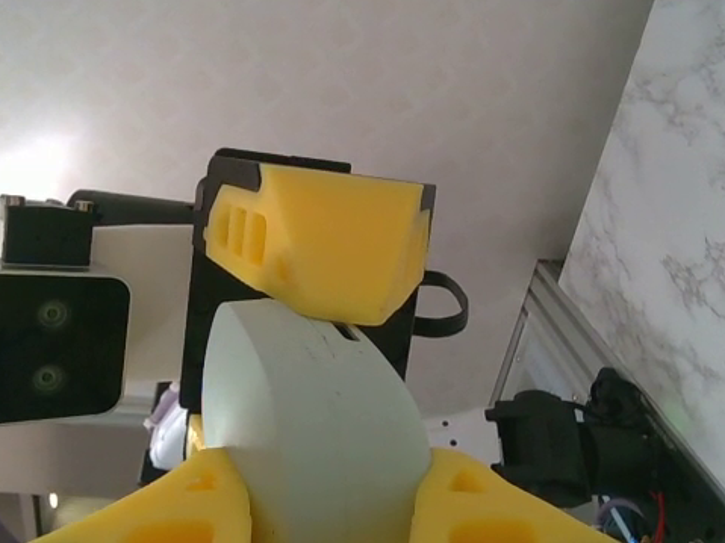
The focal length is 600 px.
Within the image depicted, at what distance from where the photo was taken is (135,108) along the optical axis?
0.645 meters

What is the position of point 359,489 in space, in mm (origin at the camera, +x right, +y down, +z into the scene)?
(0, 28, 77)

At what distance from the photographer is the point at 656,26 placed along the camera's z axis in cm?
60.0

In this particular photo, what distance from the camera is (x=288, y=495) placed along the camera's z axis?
7.5 centimetres

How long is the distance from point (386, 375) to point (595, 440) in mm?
481

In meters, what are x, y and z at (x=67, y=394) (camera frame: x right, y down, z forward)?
(-0.080, 0.033, 0.158)

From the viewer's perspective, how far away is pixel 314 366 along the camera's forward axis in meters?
0.086

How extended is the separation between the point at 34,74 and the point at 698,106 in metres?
0.653

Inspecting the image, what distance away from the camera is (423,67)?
67.1cm

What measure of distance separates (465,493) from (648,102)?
621mm

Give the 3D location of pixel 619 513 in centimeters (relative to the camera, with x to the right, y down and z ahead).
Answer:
(24.6, 23.2, 58.9)

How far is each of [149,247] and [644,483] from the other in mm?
491

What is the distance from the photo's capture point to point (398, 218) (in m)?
0.117

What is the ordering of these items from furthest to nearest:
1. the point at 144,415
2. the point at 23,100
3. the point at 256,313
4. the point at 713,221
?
the point at 144,415 → the point at 23,100 → the point at 713,221 → the point at 256,313

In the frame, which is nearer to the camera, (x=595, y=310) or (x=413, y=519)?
(x=413, y=519)

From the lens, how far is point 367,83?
2.197 feet

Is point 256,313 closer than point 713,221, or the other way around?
point 256,313

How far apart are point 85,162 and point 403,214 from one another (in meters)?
0.648

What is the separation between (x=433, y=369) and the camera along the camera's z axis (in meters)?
0.873

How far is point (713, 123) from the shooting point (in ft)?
1.678

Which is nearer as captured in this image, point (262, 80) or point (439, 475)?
point (439, 475)

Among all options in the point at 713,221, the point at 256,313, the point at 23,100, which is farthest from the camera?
the point at 23,100

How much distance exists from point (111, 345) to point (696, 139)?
0.531m
